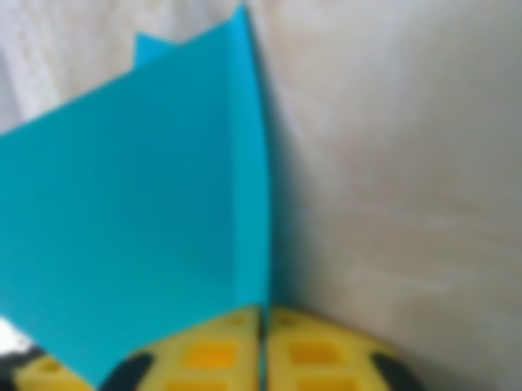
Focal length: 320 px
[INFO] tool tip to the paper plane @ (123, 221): 1.9 in
